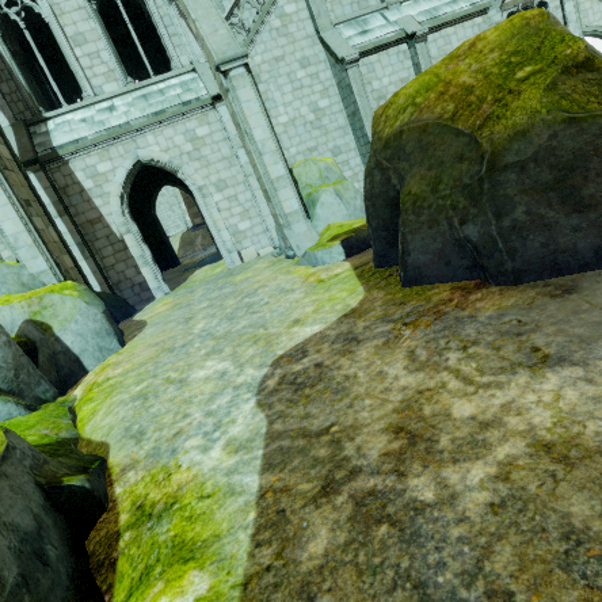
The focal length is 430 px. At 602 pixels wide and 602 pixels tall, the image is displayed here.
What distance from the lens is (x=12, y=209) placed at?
11646 millimetres

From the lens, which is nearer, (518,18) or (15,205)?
(518,18)

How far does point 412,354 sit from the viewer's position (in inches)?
187

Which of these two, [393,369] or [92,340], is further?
[92,340]

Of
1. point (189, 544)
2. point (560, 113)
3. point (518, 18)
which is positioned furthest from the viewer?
point (518, 18)

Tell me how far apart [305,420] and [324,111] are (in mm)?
16795

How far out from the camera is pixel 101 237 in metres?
16.2

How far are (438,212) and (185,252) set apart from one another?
32.6 meters

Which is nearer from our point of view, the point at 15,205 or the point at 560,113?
the point at 560,113

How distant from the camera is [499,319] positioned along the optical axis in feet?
15.4

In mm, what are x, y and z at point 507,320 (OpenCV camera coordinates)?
(2272, 219, 4596)

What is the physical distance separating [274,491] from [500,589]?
1.91m

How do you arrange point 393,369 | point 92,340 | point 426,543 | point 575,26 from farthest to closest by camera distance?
point 575,26 > point 92,340 > point 393,369 > point 426,543

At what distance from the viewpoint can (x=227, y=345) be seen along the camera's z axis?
7.85 m

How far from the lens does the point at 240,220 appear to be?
1711 centimetres

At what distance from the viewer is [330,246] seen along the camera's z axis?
10716 mm

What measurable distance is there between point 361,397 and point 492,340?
148 cm

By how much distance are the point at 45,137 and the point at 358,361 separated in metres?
15.1

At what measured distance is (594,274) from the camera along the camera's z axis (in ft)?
15.7

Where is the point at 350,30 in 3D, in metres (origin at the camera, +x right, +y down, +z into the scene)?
(2.03, -10.76, 17.38)

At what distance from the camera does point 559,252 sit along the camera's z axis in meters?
5.05

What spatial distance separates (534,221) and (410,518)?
13.4 ft

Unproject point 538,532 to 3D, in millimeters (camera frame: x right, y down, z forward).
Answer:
(1318, 1280, 2289)
